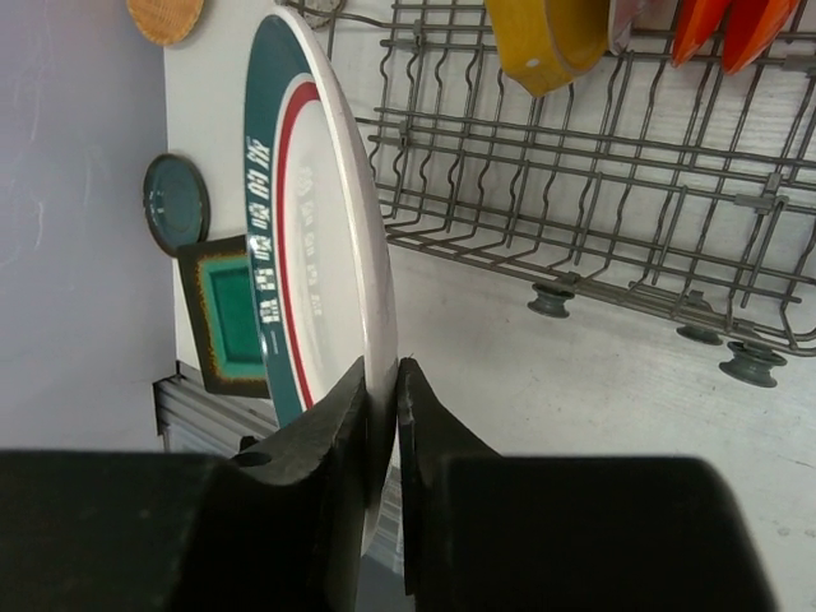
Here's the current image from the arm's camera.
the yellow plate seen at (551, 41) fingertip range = 8.1 inches
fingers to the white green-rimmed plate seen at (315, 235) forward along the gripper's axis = 3.4 inches
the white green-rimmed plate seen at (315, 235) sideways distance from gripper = left: 1.4 inches
